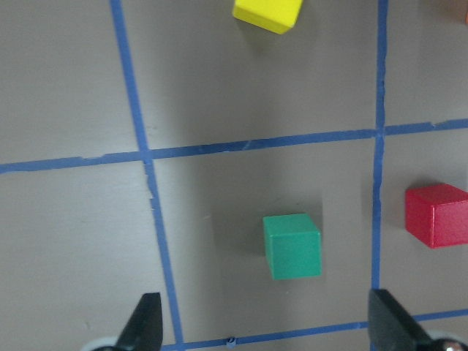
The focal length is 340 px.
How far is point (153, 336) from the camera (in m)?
0.133
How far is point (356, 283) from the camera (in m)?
0.401
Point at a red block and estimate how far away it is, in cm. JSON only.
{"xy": [436, 215], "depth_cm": 32.9}
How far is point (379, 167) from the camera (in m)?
0.363
